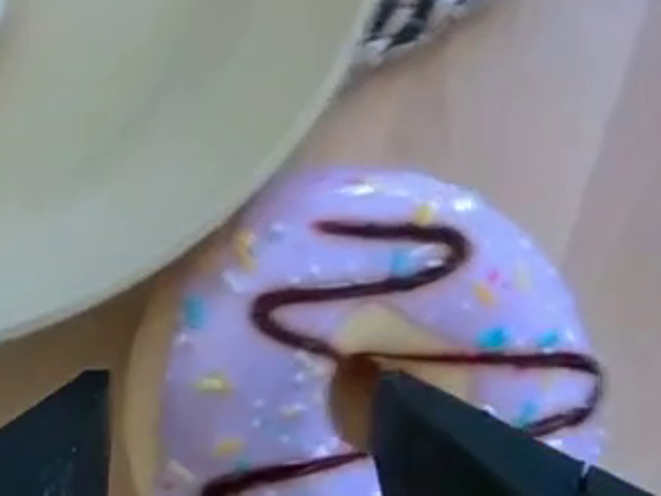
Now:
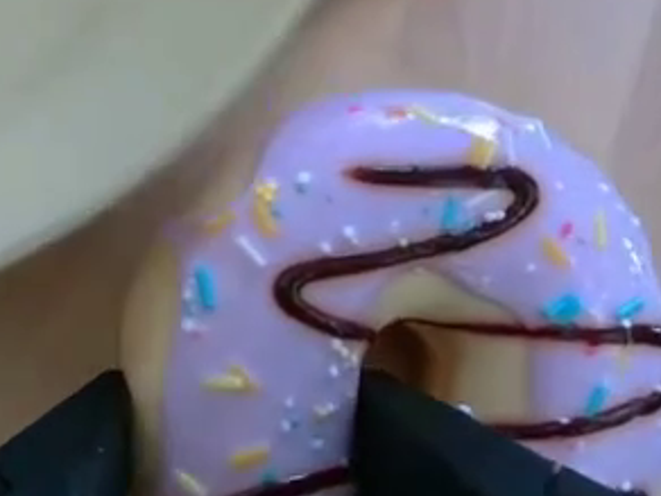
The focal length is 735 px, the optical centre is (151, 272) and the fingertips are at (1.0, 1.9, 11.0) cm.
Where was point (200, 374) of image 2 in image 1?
[189, 378]
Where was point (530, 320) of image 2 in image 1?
[468, 348]
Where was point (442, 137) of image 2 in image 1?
[392, 201]
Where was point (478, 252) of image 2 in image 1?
[422, 292]
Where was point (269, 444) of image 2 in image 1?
[242, 437]
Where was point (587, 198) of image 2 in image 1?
[510, 252]
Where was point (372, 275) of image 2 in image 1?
[333, 305]
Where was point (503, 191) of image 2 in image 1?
[441, 245]
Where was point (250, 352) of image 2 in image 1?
[229, 360]
